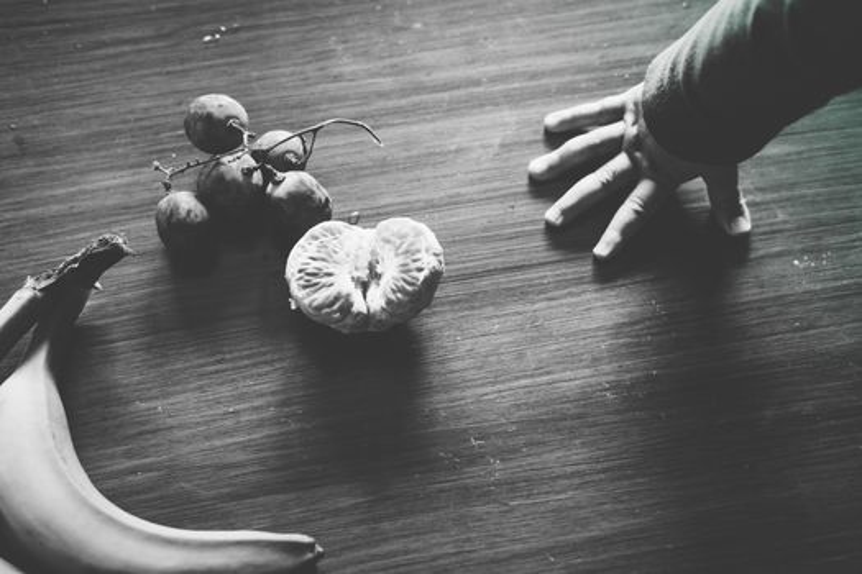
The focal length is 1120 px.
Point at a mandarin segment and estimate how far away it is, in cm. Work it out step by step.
Position in the image: (365, 273)
Endpoints: (288, 282), (444, 264)
Apparent size = √((444 - 288)² + (282 - 264)²) = 157 px
Actual size ≈ 5.1 cm
Depth = focal length · actual size / apparent size = 1120 · 5.1 / 157 = 36.4 cm
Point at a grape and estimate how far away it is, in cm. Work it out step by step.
Position in the image: (232, 189)
Endpoints: (225, 156), (240, 223)
Apparent size = √((240 - 225)² + (223 - 156)²) = 69 px
Actual size ≈ 2.3 cm
Depth = focal length · actual size / apparent size = 1120 · 2.3 / 69 = 37.3 cm
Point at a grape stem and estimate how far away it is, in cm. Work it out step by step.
Position in the image: (268, 150)
Endpoints: (155, 169), (370, 127)
Apparent size = √((370 - 155)² + (169 - 127)²) = 219 px
Actual size ≈ 7.8 cm
Depth = focal length · actual size / apparent size = 1120 · 7.8 / 219 = 39.9 cm
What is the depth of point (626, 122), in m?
0.410
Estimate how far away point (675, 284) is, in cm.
39.7
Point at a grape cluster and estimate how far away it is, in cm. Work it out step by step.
Position in the image: (240, 181)
Endpoints: (156, 214), (373, 132)
Apparent size = √((373 - 156)² + (214 - 132)²) = 232 px
Actual size ≈ 7.8 cm
Depth = focal length · actual size / apparent size = 1120 · 7.8 / 232 = 37.7 cm
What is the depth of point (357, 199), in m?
0.406
